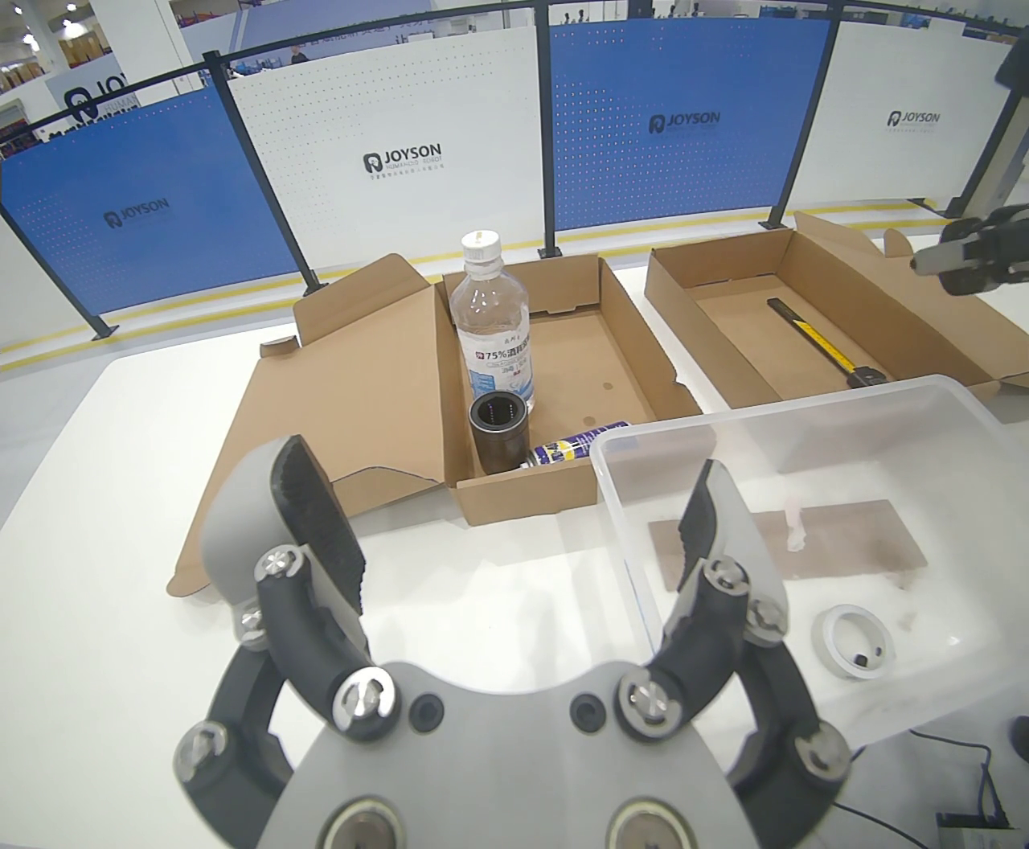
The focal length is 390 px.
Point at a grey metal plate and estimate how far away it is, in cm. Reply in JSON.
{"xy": [498, 772], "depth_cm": 5.4}
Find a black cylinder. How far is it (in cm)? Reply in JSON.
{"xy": [498, 435], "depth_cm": 31.7}
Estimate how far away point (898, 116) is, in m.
1.901
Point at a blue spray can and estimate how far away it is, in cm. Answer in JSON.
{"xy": [567, 449], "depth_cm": 33.0}
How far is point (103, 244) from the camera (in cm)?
201.2
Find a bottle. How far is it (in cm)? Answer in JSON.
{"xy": [492, 339], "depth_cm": 32.2}
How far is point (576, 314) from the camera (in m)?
0.521
